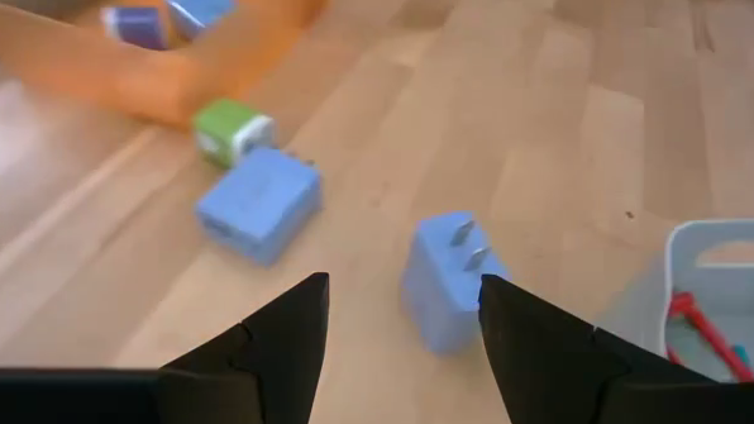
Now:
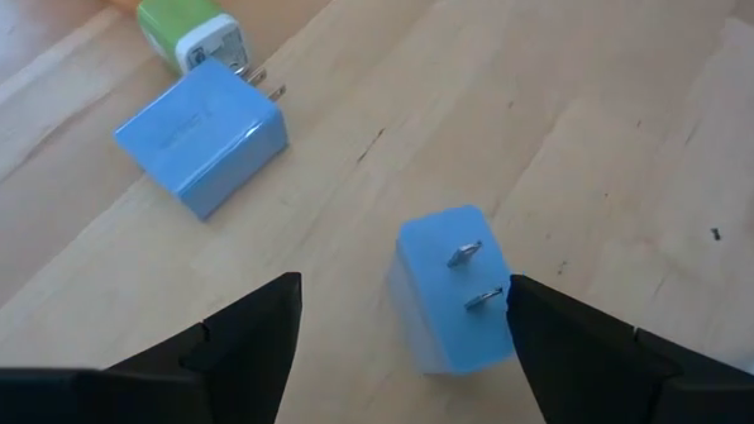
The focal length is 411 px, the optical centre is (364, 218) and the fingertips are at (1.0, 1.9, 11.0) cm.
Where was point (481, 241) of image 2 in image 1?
[473, 222]
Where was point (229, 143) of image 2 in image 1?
[291, 199]
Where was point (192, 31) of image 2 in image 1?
[241, 129]
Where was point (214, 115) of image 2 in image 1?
[273, 182]
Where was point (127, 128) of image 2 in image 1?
[209, 200]
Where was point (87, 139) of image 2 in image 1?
[155, 225]
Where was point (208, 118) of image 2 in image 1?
[269, 185]
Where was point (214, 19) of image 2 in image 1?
[254, 119]
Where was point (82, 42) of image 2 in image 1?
[127, 158]
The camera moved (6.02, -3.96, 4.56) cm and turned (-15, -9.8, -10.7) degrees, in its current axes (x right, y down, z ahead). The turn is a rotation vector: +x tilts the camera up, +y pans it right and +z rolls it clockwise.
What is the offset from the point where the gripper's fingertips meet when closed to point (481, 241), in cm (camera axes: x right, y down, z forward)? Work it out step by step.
Match in image 1: (473, 222)
Lens distortion: small
With the camera's turn undone = (473, 222) rotated by (15, 9.8, 10.7) degrees = (564, 139)
Disparity in y = 139 − 241 = -102 px
Pixels from centre = 139 − 218 = -79 px
Depth = (focal length × move down − pixels from centre × move ahead) ÷ disparity = (411 × (-3.96) − (-79) × 4.56) ÷ (-102) = (-1627.56 − (-360.24)) ÷ (-102) = -1267.32 ÷ (-102) = 12.4 cm
Right of the camera = (x − centre x) × depth ÷ focal length = (481 − 364) × 12.4 ÷ 411 = 3.5 cm
Down from the camera = (y − centre y) × depth ÷ focal length = (241 − 218) × 12.4 ÷ 411 = 0.7 cm
Offset = (right, down, depth) − fingertips = (3.5, 0.7, 12.4) − (1.0, 1.9, 11.0) = (2.5, -1.2, 1.4) cm
Would closing now pinch that exact spot? no
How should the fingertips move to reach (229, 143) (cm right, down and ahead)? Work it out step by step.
Match in image 1: (291, 199)
Lens distortion: small
With the camera's turn undone = (291, 199) rotated by (15, 9.8, 10.7) degrees = (375, 81)
Disparity in x = 375 − 229 = 146 px
Pixels from centre = 375 − 364 = 11 px
Depth = (focal length × move right − pixels from centre × move ahead) ÷ disparity = (411 × 6.02 − 11 × 4.56) ÷ 146 = (2474.22 − 50.16) ÷ 146 = 2424.06 ÷ 146 = 16.6 cm
Right of the camera = (x − centre x) × depth ÷ focal length = (229 − 364) × 16.6 ÷ 411 = -5.5 cm
Down from the camera = (y − centre y) × depth ÷ focal length = (143 − 218) × 16.6 ÷ 411 = -3.0 cm
Offset = (right, down, depth) − fingertips = (-5.5, -3.0, 16.6) − (1.0, 1.9, 11.0) = (-6.5, -4.9, 5.6) cm
Would closing now pinch that exact spot? no
